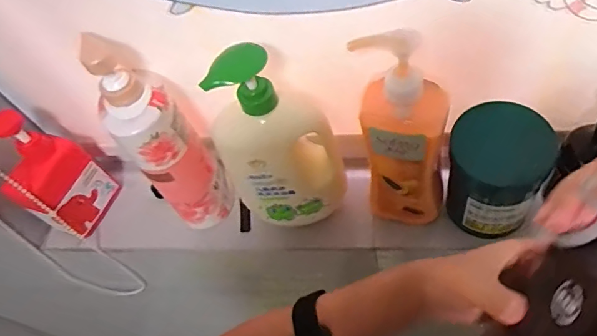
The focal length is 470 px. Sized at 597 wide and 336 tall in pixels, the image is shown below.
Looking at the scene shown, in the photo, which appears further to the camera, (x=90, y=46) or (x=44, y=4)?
(x=44, y=4)

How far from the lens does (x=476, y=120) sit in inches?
19.87

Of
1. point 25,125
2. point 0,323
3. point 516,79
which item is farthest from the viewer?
point 0,323

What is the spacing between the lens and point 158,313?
4.897 ft

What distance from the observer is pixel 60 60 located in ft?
2.418

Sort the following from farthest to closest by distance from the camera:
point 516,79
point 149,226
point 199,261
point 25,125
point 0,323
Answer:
point 199,261 > point 0,323 > point 149,226 > point 25,125 > point 516,79

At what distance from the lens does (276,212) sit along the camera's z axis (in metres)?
0.581

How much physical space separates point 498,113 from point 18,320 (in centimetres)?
119.9

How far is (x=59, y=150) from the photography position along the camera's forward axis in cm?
61.7

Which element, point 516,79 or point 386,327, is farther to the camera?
point 516,79

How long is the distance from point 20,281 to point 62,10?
0.750m

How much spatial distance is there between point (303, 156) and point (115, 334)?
1.153 metres

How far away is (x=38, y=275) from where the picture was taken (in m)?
1.185

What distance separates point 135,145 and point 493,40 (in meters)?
0.372

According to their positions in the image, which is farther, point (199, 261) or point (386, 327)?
point (199, 261)

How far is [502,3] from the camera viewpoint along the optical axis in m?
0.404

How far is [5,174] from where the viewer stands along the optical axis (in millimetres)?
606

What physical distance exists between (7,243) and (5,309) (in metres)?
0.205

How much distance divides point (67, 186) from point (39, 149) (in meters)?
0.053

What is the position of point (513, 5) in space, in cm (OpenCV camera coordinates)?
(19.5, -14.6, 40.5)

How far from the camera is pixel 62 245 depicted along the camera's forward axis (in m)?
0.680

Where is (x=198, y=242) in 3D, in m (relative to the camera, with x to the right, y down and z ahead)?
(-0.132, 0.104, 0.678)

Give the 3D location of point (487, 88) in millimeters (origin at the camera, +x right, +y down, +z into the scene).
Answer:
(203, -85, 482)
